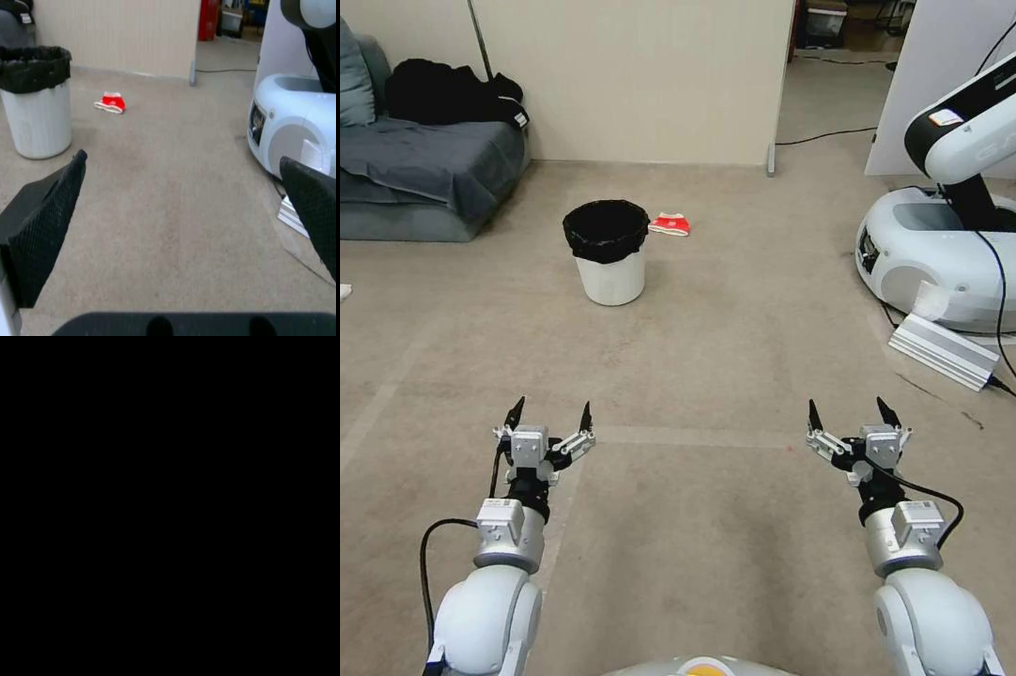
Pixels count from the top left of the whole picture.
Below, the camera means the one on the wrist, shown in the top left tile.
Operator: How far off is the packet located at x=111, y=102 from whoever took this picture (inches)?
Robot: 44.8 in
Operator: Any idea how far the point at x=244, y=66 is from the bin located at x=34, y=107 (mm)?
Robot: 2073 mm
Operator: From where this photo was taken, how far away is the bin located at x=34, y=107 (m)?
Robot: 0.711 m
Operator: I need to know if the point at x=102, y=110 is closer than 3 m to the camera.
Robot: yes
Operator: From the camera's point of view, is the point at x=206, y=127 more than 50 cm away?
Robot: yes
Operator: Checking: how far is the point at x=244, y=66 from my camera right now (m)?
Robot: 2.295 m
